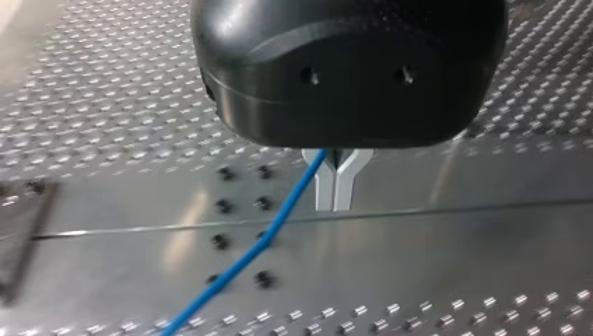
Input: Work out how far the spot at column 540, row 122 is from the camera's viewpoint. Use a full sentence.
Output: The range from the camera to the spot at column 540, row 122 is 0.363m.
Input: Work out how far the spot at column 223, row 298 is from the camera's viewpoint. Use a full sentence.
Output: The range from the camera to the spot at column 223, row 298 is 0.267m.
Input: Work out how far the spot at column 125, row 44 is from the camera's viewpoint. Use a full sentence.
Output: The range from the camera to the spot at column 125, row 44 is 0.445m.
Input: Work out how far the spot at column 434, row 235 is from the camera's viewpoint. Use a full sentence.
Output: The range from the camera to the spot at column 434, row 235 is 0.295m.
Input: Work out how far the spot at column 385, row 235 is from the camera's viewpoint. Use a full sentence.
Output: The range from the camera to the spot at column 385, row 235 is 0.295m.
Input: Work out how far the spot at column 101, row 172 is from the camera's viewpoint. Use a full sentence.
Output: The range from the camera to the spot at column 101, row 172 is 0.333m.
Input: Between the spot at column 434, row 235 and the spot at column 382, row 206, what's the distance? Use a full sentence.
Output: The Euclidean distance from the spot at column 434, row 235 to the spot at column 382, row 206 measures 0.041m.
